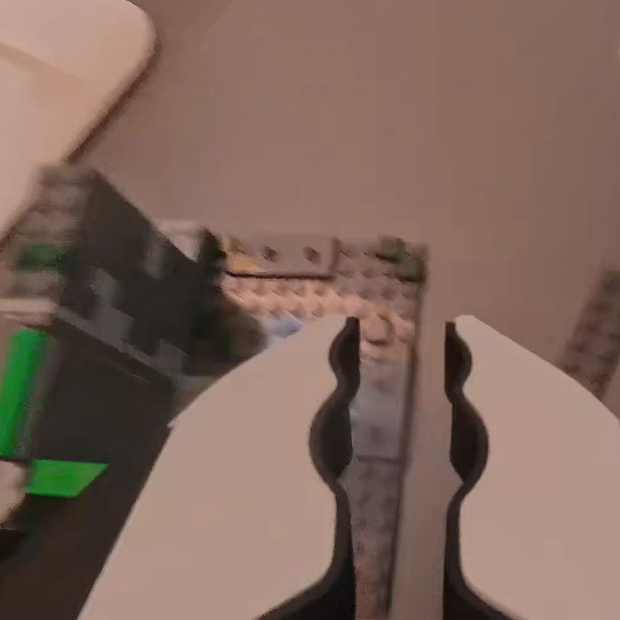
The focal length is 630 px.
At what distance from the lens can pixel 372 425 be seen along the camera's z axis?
0.672 ft

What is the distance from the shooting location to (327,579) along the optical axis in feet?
0.227

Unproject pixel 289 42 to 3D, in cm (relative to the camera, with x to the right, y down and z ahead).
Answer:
(-0.5, -11.3, 29.0)

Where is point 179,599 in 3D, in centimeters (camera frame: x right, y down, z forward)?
(-1.3, 3.2, 6.9)

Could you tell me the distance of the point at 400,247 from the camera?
227mm

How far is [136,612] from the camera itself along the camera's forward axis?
0.223 ft

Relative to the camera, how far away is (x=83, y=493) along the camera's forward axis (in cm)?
8.5

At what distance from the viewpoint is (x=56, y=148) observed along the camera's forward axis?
299mm

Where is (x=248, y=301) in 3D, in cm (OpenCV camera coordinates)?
(-2.0, -0.2, 24.1)

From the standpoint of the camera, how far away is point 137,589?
0.071 metres

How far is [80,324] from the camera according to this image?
0.605 ft

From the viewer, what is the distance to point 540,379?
0.101 meters
